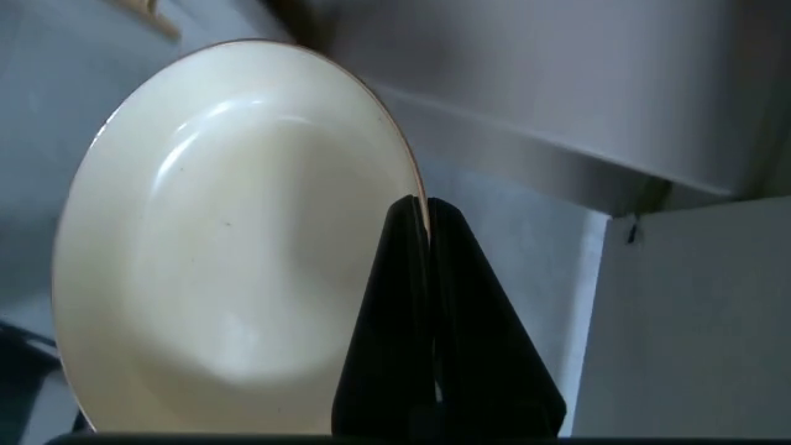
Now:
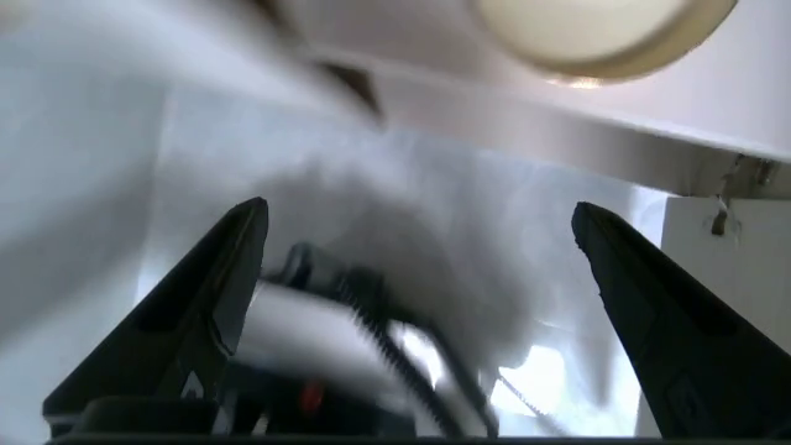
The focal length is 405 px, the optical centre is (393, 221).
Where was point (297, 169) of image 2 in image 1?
hidden
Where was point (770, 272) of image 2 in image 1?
[652, 262]
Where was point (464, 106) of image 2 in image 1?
[451, 133]
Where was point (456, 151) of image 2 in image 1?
[446, 173]
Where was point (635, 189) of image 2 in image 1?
[592, 218]
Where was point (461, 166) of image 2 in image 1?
[449, 185]
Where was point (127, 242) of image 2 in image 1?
hidden
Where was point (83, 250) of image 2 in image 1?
hidden
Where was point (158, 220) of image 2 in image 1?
hidden
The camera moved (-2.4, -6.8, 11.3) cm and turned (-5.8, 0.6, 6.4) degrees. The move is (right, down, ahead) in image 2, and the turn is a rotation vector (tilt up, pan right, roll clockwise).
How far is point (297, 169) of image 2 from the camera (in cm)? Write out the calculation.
Same point in image 1: hidden, so can't triangulate
Depth ≈ 70.1 cm
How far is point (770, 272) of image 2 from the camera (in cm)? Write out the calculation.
Same point in image 1: (652, 262)
Lens distortion: small
With the camera's turn undone = (652, 262) rotated by (5.8, -0.6, -6.4) degrees = (646, 192)
Disparity in x = 646 − 770 = -124 px
Pixels from centre = 646 − 393 = 253 px
Depth = (focal length × move right − pixels from centre × move ahead) / disparity = (405 × (-2.4) − 253 × 11.3) / (-124) = (-972 − 2858.9) / (-124) = -3830.9 / (-124) = 30.9 cm
